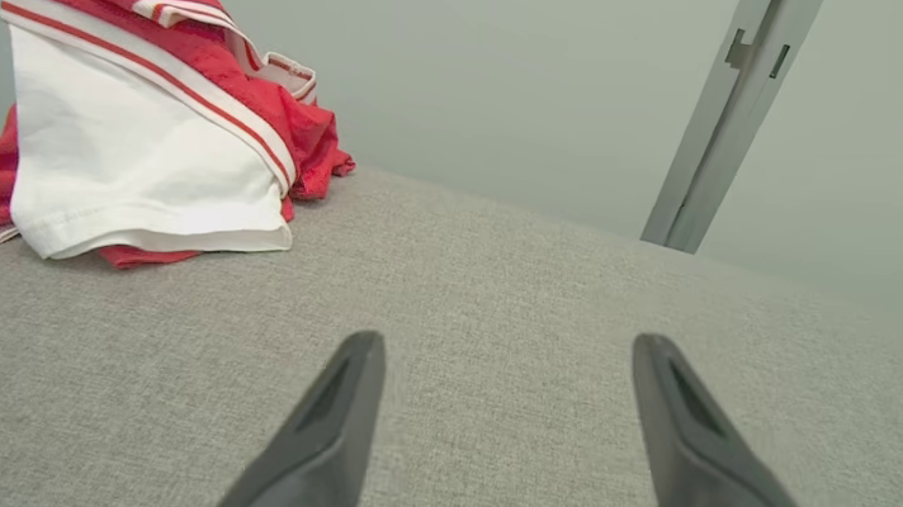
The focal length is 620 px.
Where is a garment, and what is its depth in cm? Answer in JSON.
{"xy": [175, 133], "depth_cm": 30.9}
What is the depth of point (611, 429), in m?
0.268
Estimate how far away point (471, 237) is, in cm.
38.7
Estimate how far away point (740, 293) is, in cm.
42.0
